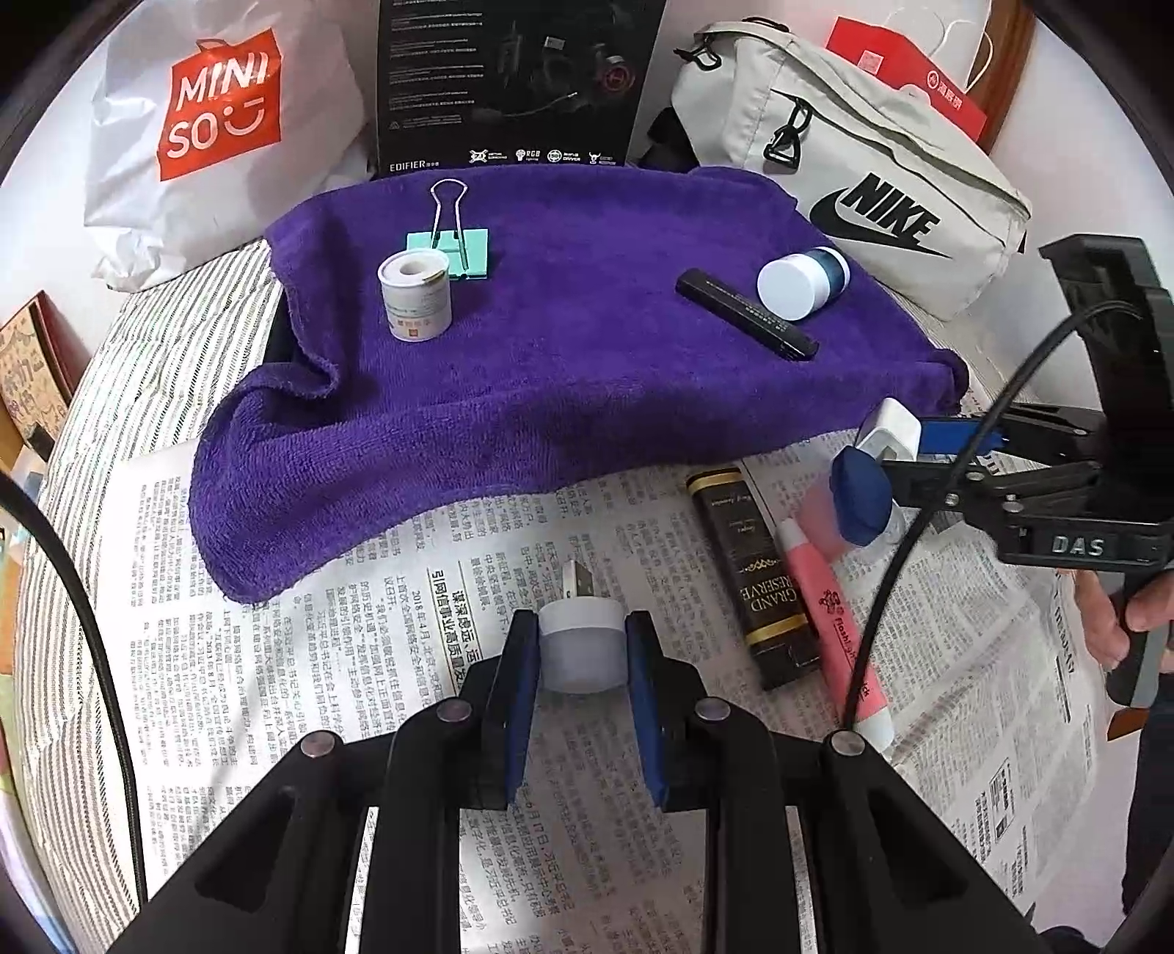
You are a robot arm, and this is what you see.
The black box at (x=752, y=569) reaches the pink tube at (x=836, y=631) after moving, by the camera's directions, 0.03 m to the right, 0.02 m down and 0.01 m back.
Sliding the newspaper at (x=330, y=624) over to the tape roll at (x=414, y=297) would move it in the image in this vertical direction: up.
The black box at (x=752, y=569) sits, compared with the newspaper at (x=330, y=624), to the right in the photo.
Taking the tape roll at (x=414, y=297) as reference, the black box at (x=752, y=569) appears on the right side in the photo.
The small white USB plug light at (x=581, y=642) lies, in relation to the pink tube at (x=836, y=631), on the left side of it in the image.
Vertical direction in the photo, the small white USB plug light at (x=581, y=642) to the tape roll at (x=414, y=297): up.
